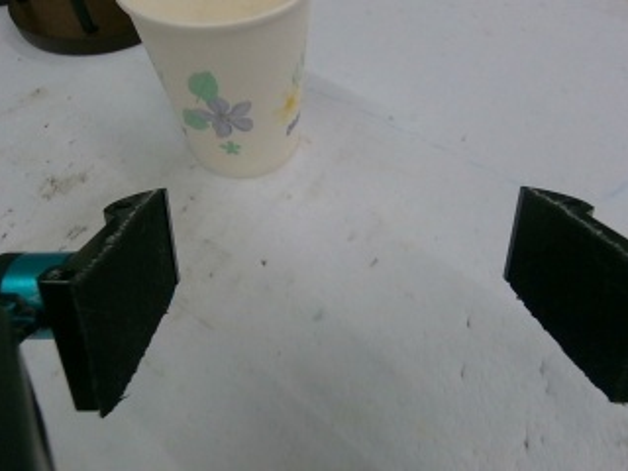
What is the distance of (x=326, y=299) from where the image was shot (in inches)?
6.50

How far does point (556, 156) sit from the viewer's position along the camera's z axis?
8.20 inches

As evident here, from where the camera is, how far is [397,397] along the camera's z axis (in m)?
0.145

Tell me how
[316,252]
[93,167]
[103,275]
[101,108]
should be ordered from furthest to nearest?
[101,108] > [93,167] > [316,252] > [103,275]

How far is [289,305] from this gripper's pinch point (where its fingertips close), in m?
0.057

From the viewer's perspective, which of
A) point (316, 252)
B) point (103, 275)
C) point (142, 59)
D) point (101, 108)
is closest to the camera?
point (103, 275)

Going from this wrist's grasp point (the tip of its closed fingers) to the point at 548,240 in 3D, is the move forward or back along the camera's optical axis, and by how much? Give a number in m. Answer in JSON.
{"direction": "back", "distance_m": 0.020}

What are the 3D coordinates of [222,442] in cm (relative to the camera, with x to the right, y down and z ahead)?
(-2.9, 6.7, 13.6)

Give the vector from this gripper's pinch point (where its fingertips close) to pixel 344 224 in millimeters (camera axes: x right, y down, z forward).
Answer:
(6, -11, 72)

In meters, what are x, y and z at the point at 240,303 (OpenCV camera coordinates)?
(-0.028, 0.026, 0.164)

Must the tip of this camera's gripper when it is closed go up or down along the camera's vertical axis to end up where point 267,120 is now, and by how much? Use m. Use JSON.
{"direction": "up", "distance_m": 0.053}

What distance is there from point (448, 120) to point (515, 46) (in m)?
0.085

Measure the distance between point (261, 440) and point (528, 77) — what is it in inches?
9.21

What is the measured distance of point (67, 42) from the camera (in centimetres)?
24.6

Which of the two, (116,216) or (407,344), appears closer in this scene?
(116,216)

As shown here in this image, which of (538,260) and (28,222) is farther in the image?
(28,222)

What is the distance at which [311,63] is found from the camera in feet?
0.814

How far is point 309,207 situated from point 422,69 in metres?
0.120

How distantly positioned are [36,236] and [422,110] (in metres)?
0.194

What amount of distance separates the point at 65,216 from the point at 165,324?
0.074m

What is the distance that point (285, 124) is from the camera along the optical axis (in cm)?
18.3

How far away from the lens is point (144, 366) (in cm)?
15.0

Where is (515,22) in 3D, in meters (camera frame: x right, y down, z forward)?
(0.129, -0.137, 0.274)

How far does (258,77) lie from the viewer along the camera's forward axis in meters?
0.154

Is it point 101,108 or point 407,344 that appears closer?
point 407,344

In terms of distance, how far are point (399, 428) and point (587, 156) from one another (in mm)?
162

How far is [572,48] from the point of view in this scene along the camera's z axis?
0.259 meters
